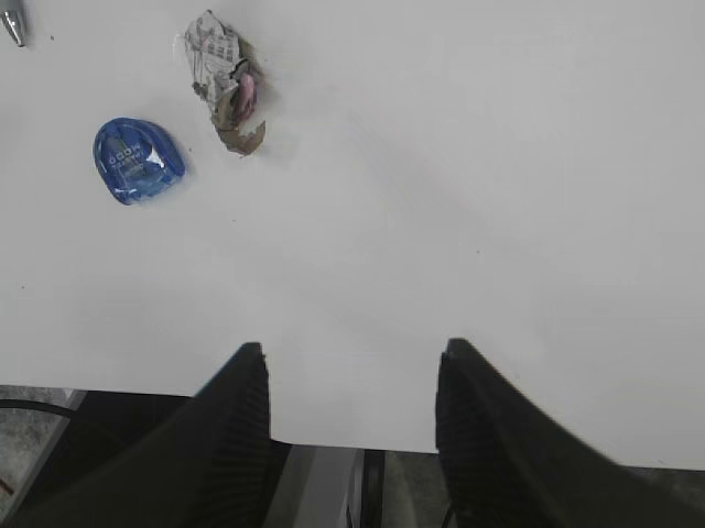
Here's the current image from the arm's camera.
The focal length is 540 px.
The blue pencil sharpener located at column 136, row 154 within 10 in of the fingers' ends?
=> Yes
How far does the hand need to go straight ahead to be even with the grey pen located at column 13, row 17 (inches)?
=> Approx. 7.8 in.
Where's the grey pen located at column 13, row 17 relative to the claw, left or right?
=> Left!
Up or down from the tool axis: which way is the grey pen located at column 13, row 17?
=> Up.
